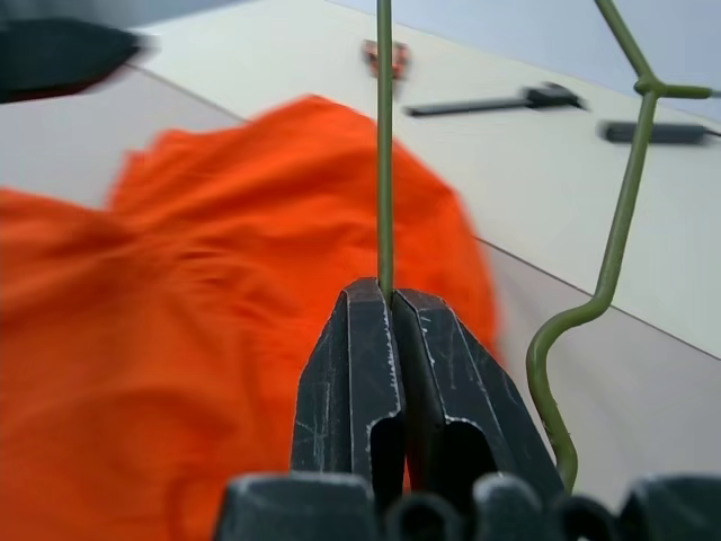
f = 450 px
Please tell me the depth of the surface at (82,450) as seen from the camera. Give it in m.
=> The surface at (82,450) sits 0.196 m from the camera.
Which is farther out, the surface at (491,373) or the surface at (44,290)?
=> In this photo, of the surface at (491,373) and the surface at (44,290), the more distant one is the surface at (44,290).
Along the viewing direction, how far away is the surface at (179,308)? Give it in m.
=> In this image, the depth of the surface at (179,308) is roughly 0.252 m.
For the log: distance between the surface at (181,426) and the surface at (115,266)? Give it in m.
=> A string stretched from the surface at (181,426) to the surface at (115,266) would measure 0.127 m.
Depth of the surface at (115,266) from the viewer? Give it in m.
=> The picture puts the surface at (115,266) at a depth of 0.275 m.
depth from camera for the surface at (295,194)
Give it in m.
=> The range from the camera to the surface at (295,194) is 0.314 m.
